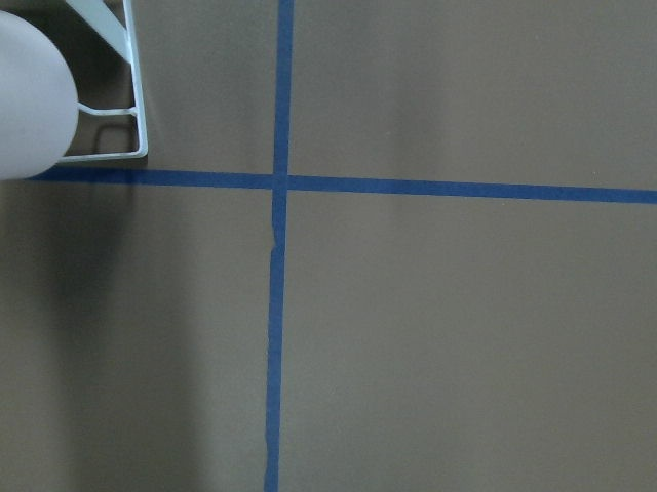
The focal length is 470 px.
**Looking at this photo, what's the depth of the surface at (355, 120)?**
~12.6 inches

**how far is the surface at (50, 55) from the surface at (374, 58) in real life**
~7.6 inches

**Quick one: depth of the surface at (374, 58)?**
~12.5 inches

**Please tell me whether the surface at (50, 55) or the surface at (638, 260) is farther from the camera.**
the surface at (638, 260)

